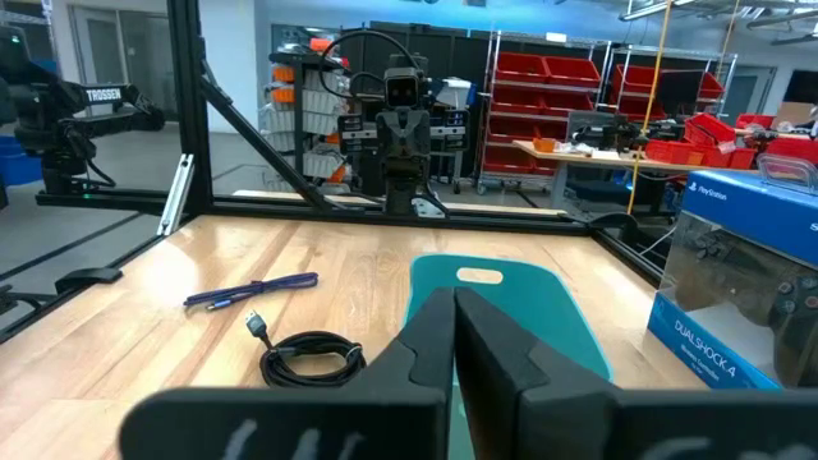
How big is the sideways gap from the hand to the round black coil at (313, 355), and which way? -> Roughly 98 millimetres left for the round black coil at (313, 355).
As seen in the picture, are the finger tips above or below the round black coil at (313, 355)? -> In the picture, the finger tips are above the round black coil at (313, 355).
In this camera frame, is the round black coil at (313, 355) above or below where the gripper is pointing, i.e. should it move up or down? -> Nudge it down.
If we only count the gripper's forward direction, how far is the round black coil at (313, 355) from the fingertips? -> Looks like 216 millimetres.
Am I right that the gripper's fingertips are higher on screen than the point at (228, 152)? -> No.
